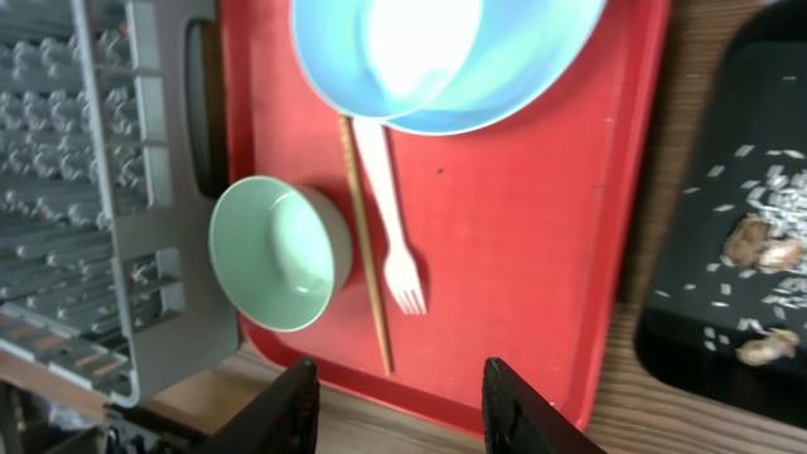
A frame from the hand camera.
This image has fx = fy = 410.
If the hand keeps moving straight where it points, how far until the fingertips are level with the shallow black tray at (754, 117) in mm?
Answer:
139
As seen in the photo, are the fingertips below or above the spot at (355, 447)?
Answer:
above
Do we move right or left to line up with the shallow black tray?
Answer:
right
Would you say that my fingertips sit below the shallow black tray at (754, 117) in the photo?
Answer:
yes
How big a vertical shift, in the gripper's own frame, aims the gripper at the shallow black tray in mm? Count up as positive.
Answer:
36
